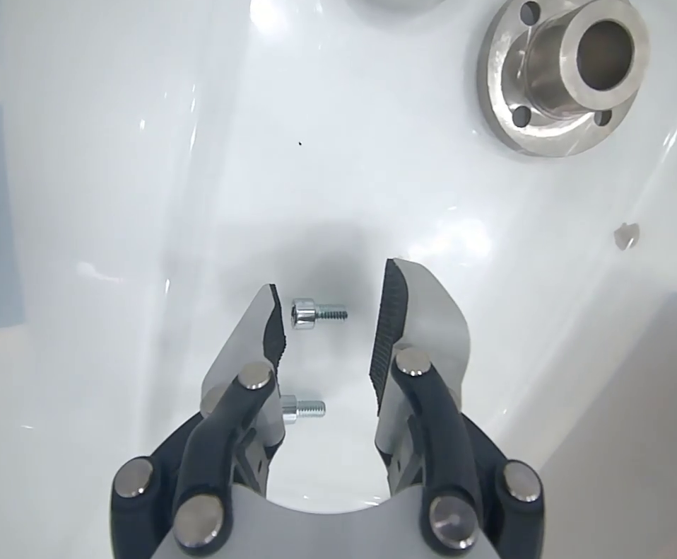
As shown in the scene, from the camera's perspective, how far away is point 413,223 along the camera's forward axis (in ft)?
0.458

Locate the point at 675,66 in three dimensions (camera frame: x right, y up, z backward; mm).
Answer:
(135, 85, -120)

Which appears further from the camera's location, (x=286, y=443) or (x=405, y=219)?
(x=286, y=443)

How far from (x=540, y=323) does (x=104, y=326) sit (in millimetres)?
198

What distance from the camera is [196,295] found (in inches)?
5.70

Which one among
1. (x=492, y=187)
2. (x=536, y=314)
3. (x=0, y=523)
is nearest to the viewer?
(x=492, y=187)

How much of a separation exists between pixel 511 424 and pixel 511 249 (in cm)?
9.9

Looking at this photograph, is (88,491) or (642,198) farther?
(88,491)

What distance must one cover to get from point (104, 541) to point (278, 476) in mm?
116

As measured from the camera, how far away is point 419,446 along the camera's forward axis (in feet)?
0.232

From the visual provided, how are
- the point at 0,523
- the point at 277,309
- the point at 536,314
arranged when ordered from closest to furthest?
the point at 277,309 < the point at 536,314 < the point at 0,523

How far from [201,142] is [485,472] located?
131 mm

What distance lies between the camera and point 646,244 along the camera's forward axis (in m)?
0.148

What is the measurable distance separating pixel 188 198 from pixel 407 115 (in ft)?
0.292

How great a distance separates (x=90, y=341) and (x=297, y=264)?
0.097 m

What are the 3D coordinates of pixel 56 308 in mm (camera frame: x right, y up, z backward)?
(-120, -13, -141)

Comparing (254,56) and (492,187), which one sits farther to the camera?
(492,187)

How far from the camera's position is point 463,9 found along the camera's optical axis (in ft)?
0.365

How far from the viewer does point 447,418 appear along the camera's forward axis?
71mm

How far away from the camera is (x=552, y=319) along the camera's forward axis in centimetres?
16.0

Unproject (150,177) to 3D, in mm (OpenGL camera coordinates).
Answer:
(-71, 37, -125)

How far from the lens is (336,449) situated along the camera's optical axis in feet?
0.601

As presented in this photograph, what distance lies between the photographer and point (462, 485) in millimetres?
61
